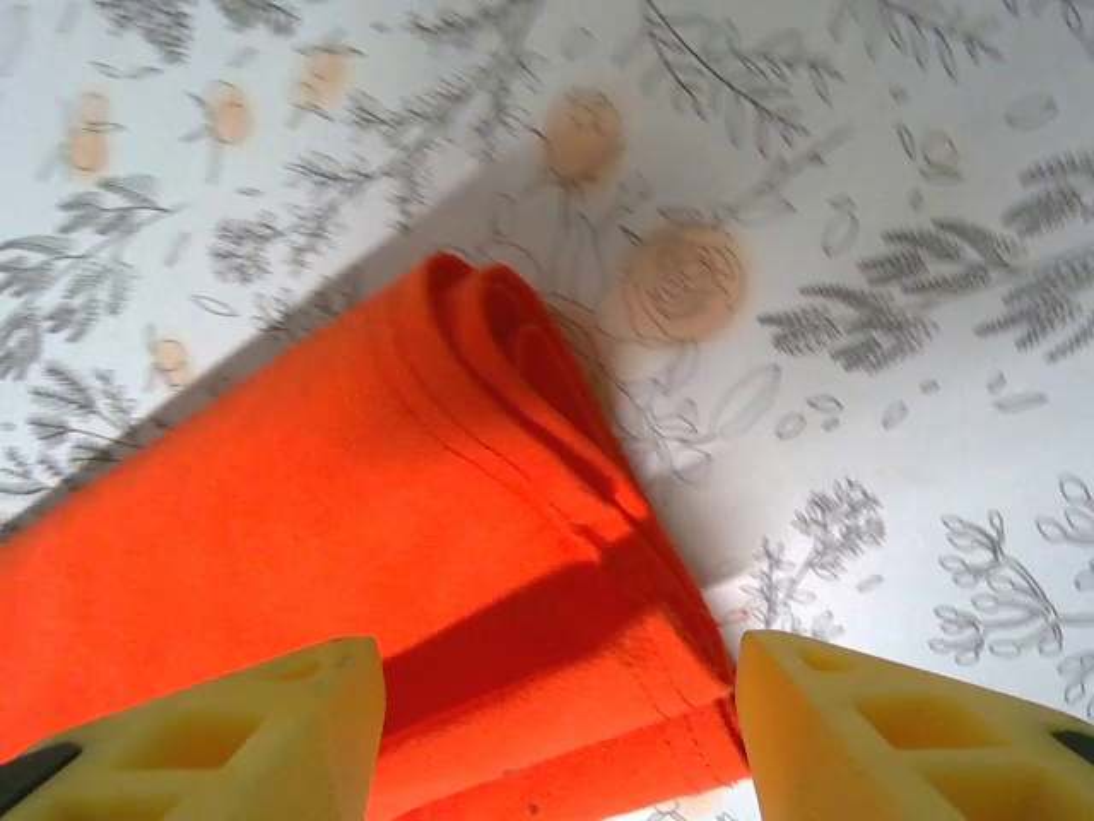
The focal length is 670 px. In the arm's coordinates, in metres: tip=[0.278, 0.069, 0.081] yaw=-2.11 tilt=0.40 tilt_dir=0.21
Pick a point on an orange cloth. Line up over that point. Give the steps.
Orange cloth: at (416, 486)
Going straight down, the gripper lands at: (628, 532)
Offset right in the picture ≈ -0.045 m
Offset up in the picture ≈ 0.011 m
Picture right, in the arm's axes = (cos(yaw), sin(yaw)) = (cos(-2.11), sin(-2.11)) = (-0.513, -0.858)
Picture up, in the arm's axes = (-sin(yaw), cos(yaw)) = (0.858, -0.513)
Move = offset right * picture right + offset up * picture up = -0.045 * (-0.513, -0.858) + 0.011 * (0.858, -0.513) = (0.033, 0.033) m
Goal = tip + move = (0.278, 0.069) + (0.033, 0.033) = (0.311, 0.102) m
Length of the move = sqrt(0.033^2 + 0.033^2) = 0.047 m
Already lined up (within 0.02 m)? 0.047 >= 0.02, so no
